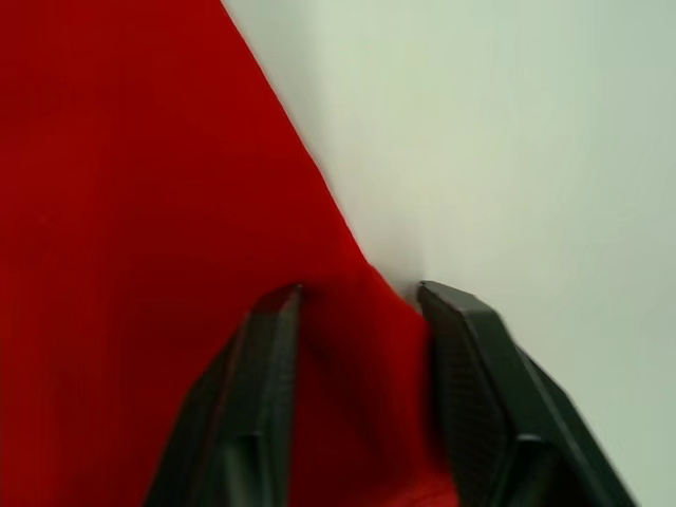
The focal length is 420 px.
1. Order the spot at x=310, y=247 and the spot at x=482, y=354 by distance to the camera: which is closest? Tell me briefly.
The spot at x=482, y=354, it seems.
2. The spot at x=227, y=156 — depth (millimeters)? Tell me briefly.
92 mm.
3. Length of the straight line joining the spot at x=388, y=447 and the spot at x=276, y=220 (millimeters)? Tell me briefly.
52 mm or so.
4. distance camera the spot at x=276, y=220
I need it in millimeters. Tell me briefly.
The depth is 91 mm.
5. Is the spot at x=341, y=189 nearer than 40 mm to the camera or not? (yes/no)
no
